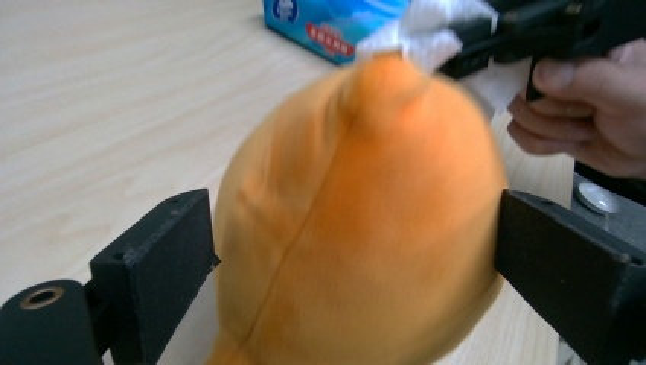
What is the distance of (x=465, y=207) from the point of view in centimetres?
8.8

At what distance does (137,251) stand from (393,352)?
0.249 ft

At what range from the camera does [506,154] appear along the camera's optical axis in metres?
0.311

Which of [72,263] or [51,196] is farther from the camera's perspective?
[51,196]

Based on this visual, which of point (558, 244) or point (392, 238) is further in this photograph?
point (392, 238)

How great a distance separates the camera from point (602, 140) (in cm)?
19.8

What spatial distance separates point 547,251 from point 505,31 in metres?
0.106

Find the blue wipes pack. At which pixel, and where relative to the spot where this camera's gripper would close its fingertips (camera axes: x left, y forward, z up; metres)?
(335, 23), offset (-0.003, 0.213, 0.166)

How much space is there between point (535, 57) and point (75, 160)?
0.857 feet

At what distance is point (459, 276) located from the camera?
9.4 cm

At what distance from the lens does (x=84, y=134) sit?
21.7 cm

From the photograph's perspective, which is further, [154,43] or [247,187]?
[154,43]

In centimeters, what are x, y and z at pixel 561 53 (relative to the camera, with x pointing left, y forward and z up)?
(-10.8, 14.9, 5.9)

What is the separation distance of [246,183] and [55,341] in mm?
62

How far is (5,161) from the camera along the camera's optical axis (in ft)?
0.624

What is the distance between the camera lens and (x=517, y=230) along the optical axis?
87 mm

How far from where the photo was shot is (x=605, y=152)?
20.2 centimetres

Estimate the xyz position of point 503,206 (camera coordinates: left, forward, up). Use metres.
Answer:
(-0.051, 0.093, -0.007)
